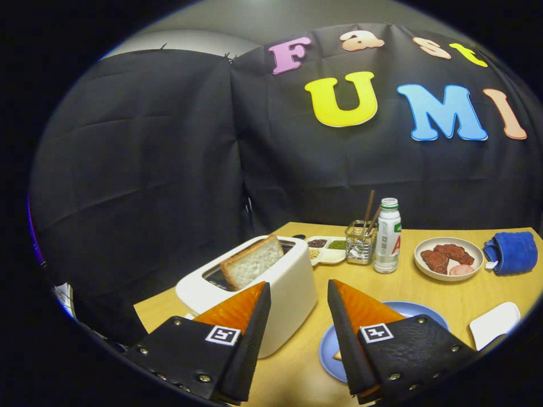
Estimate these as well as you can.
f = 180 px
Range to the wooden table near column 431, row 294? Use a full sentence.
Looking through the camera, the wooden table near column 431, row 294 is about 0.212 metres away.
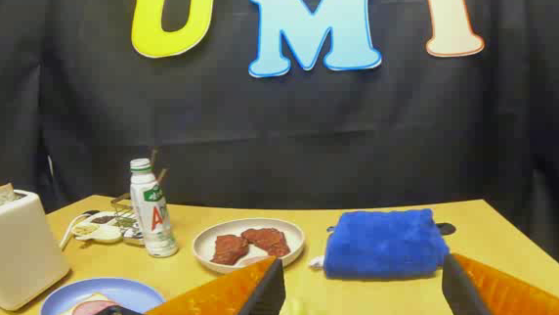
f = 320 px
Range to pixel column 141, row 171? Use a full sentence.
Looking through the camera, pixel column 141, row 171 is about 0.528 metres away.
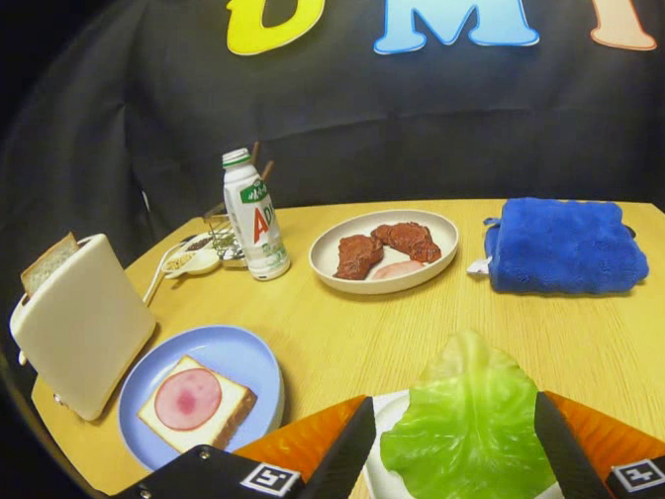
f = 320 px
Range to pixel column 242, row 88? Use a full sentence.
Looking through the camera, pixel column 242, row 88 is about 0.682 metres away.
